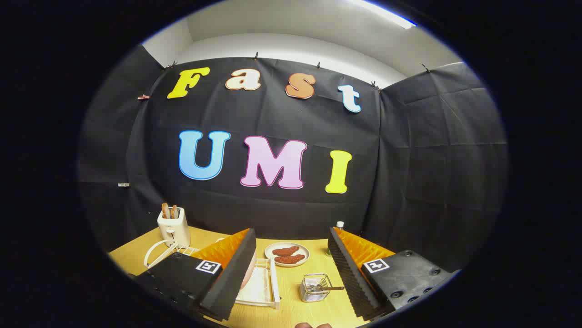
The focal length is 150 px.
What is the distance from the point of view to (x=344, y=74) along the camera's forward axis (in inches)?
35.75

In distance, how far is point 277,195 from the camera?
0.81 metres

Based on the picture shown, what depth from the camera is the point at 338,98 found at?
2.932 ft

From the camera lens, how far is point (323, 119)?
869 mm

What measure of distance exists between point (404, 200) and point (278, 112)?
1.01m

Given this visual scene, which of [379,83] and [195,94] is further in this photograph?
[379,83]

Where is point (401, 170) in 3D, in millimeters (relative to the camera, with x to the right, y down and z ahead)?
(712, 3, 813)

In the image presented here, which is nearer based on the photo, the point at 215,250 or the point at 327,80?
the point at 215,250

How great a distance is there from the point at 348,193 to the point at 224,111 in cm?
95.3

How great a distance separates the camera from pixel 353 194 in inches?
36.76

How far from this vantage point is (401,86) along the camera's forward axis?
2.550ft

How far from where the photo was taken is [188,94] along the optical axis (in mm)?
639

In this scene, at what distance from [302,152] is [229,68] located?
2.743 ft

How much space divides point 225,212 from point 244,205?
0.12 meters

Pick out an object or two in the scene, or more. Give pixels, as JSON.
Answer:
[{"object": "bottle", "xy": [338, 226]}, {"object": "counter", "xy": [295, 310]}, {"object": "basket", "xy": [314, 288]}, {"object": "dish rack", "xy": [261, 284]}]

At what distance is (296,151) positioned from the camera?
825mm

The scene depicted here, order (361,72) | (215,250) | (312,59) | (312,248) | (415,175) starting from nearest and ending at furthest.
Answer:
(215,250), (312,248), (415,175), (312,59), (361,72)

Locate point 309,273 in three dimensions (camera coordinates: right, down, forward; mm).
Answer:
(57, 456, 442)
